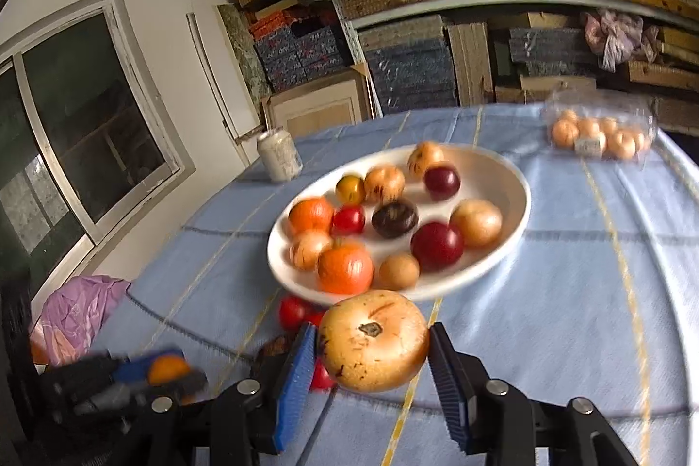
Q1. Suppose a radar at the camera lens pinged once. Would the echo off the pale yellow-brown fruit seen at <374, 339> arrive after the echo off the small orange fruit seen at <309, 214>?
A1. No.

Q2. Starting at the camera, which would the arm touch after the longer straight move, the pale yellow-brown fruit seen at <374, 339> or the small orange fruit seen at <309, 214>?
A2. The small orange fruit.

